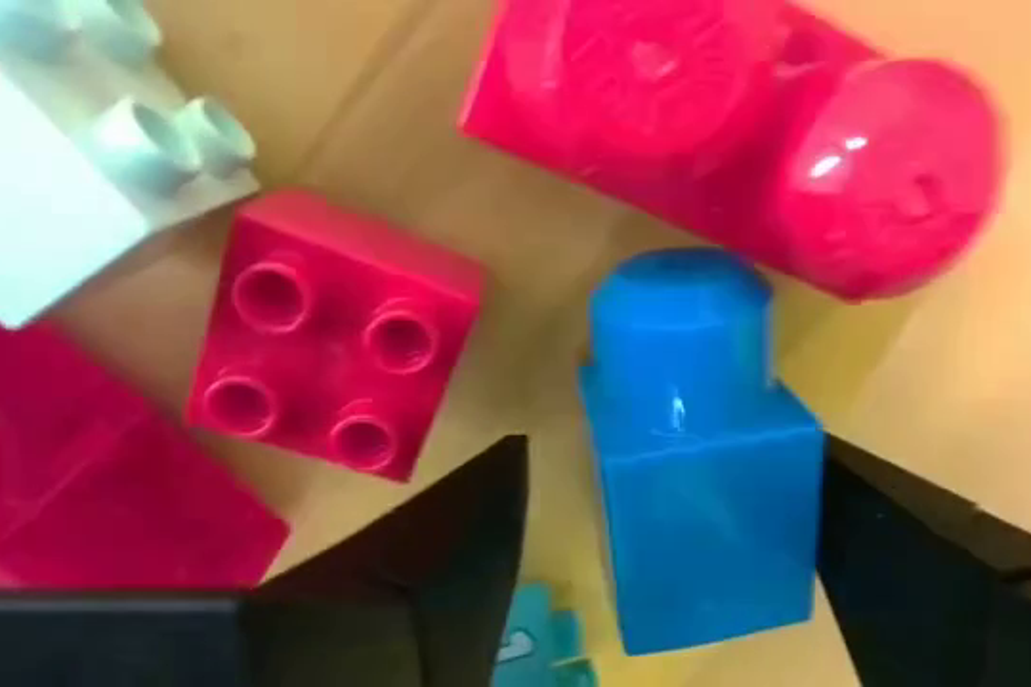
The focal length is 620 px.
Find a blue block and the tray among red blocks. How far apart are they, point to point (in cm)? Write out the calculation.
Blue block: at (697, 468), depth ≈ 7.9 cm
Tray among red blocks: at (336, 353), depth ≈ 8.0 cm
Difference across the image ≈ 4.9 cm
Depth difference = 8.0 − 7.9 = 0.1 cm
Distance = √(difference across the image² + depth difference²) = √(4.9² + 0.1²) = 4.9 cm
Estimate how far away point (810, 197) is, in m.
0.063
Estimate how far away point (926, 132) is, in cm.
6.1
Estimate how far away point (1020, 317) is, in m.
0.121
